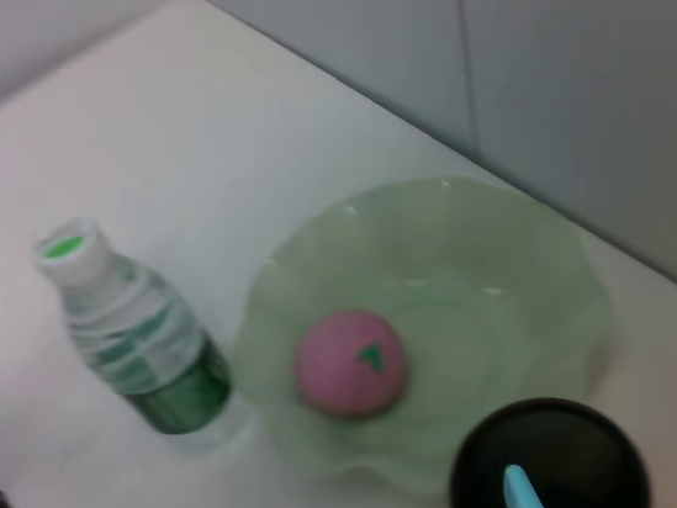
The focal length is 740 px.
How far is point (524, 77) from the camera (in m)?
0.477
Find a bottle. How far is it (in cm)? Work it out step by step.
Position in the image: (136, 332)
Edge pixels: (87, 363), (174, 290)
Size in the image = √((174 - 87)² + (363 - 290)²) = 114 px
Actual size ≈ 5.7 cm
Distance from the camera = focal length · actual size / size in the image = 740 · 5.7 / 114 = 37.0 cm
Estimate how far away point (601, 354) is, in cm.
46.5
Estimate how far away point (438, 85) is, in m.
0.558
